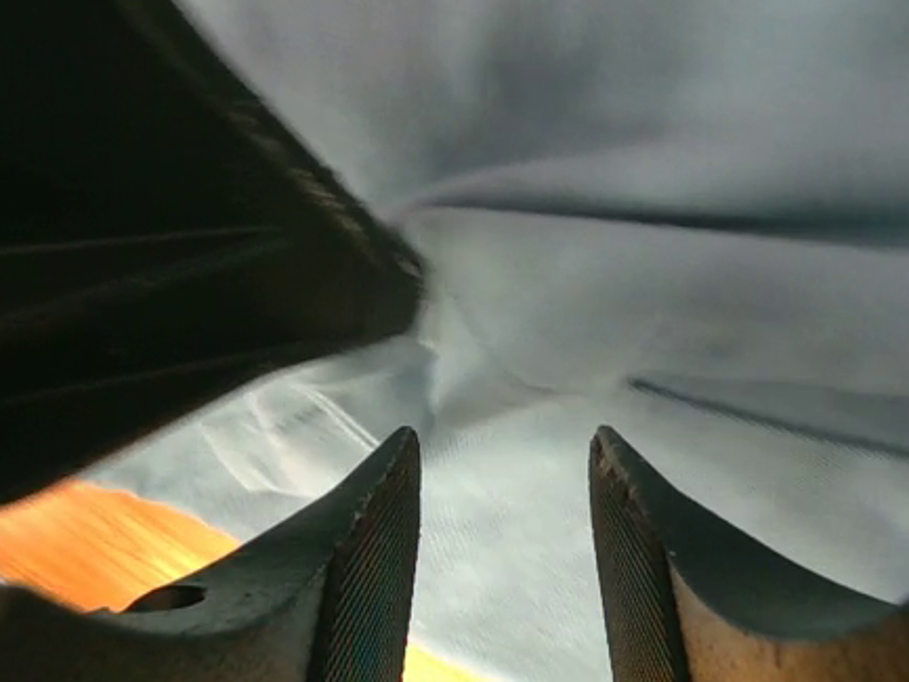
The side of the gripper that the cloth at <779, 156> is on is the right.
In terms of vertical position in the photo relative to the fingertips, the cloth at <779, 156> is further up.
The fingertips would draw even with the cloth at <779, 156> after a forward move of 25 mm.
